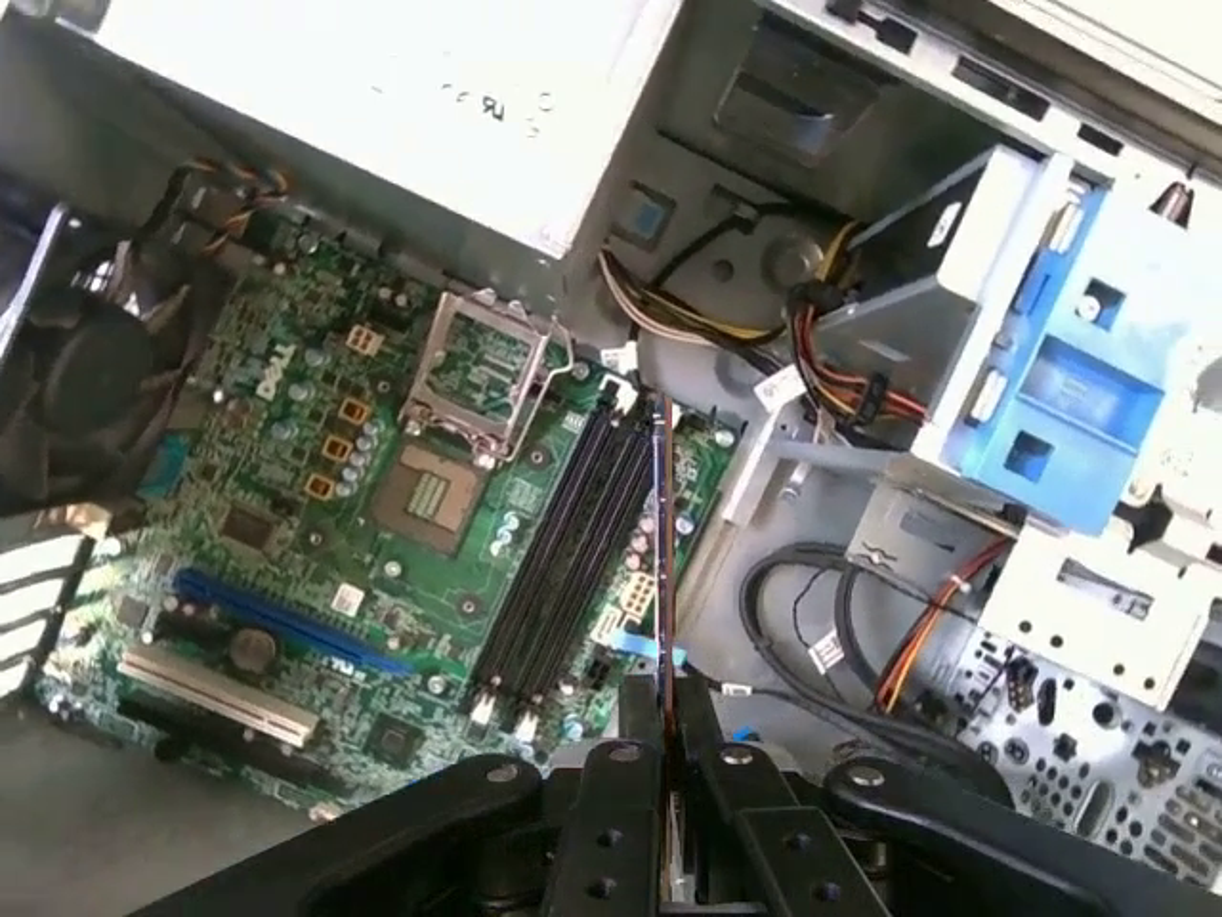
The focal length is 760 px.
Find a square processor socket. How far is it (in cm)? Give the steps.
Pixel: (426, 497)
Endpoints: (383, 479), (471, 515)
Apparent size = √((471 − 383)² + (515 − 479)²) = 95 px
Physical size ≈ 4.2 cm
Depth = focal length × physical size / apparent size = 760 × 4.2 / 95 = 33.6 cm
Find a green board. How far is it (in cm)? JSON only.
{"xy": [294, 400], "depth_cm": 33.2}
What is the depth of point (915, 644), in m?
0.31
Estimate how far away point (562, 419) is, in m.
0.34
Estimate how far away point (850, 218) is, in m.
0.33
